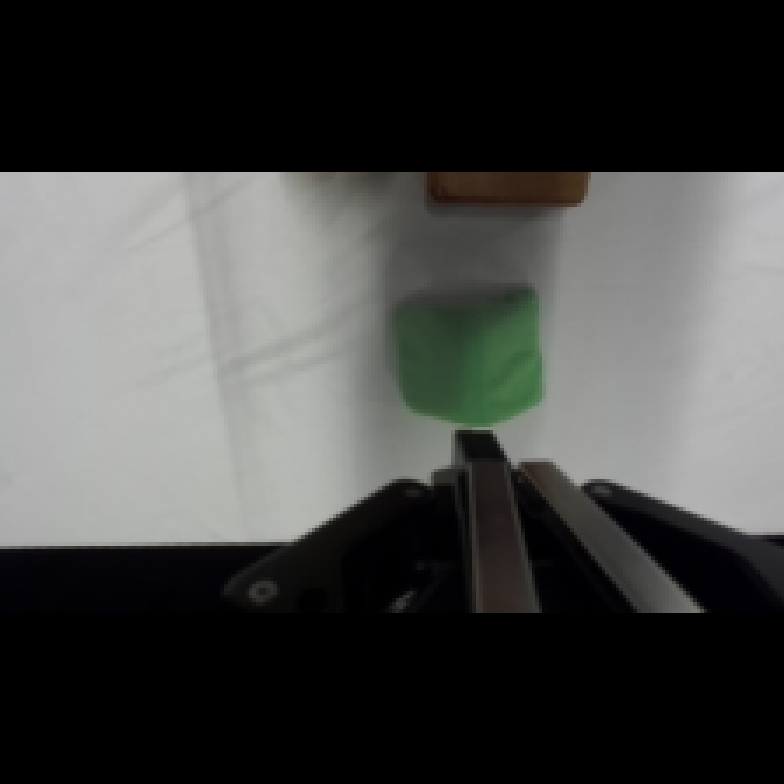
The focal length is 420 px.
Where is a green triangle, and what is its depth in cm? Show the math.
Pixel: (467, 355)
Edge pixels: (398, 367), (540, 352)
Size in pixels = sqrt((540 - 398)**2 + (367 - 352)**2) = 143 px
Actual size ~ 9.7 cm
Depth = focal length * actual size / size in pixels = 420 * 9.7 / 143 = 28.5 cm
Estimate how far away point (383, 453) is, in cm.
33.3
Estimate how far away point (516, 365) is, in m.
0.277
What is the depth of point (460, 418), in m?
0.281
